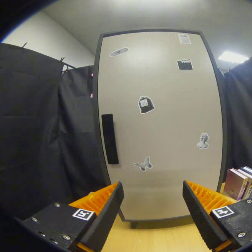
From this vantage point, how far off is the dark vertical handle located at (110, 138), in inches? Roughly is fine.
12 in
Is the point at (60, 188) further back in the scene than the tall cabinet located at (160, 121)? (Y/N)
Y
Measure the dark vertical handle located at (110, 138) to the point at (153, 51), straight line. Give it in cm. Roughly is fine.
31 cm
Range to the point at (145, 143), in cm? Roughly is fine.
32 cm
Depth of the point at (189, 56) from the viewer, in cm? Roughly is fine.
29 cm
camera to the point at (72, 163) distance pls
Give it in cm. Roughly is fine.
101 cm
